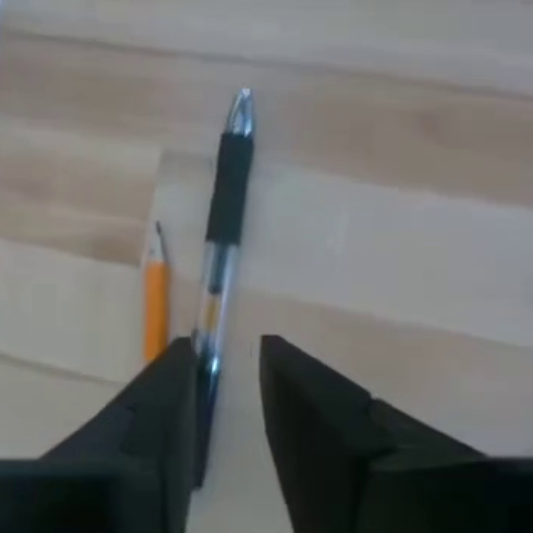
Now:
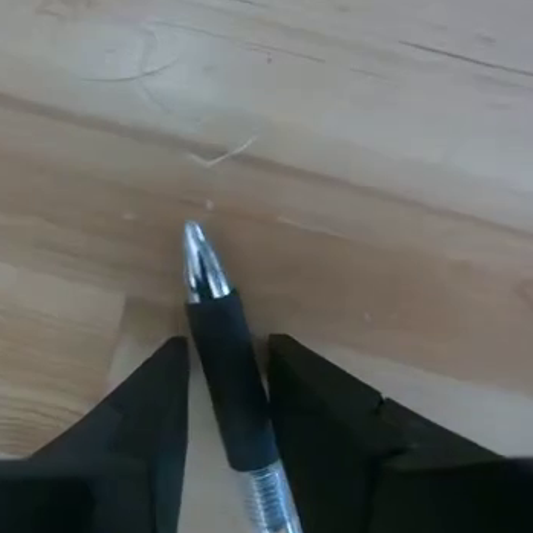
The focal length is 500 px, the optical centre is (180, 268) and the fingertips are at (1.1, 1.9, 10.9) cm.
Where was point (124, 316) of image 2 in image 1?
[167, 165]
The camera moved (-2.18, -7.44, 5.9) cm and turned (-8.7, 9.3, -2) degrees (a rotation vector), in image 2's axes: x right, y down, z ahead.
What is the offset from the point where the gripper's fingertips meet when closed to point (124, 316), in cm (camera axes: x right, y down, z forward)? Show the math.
Same point in image 1: (167, 165)
Lens distortion: small
With the camera's turn undone = (167, 165) rotated by (8.7, -9.3, 2) degrees = (87, 78)
Shift in y = 78 - 316 = -238 px
Pixels from centre = 78 - 268 = -190 px
Depth = (focal length * move down - pixels from centre * move ahead) / shift = (500 * (-7.44) - (-190) * 5.9) / (-238) = (-3720 - (-1121)) / (-238) = -2599 / (-238) = 10.9 cm
Right of the camera = (x - centre x) * depth / focal length = (124 - 180) * 10.9 / 500 = -1.2 cm
Down from the camera = (y - centre y) * depth / focal length = (316 - 268) * 10.9 / 500 = 1.0 cm
From the fingertips = (right, down, depth) - fingertips = (-1.2, 1.0, 10.9) - (1.1, 1.9, 10.9) = (-2.3, -0.9, 0.0) cm
Is that point where the fingertips would close? maybe
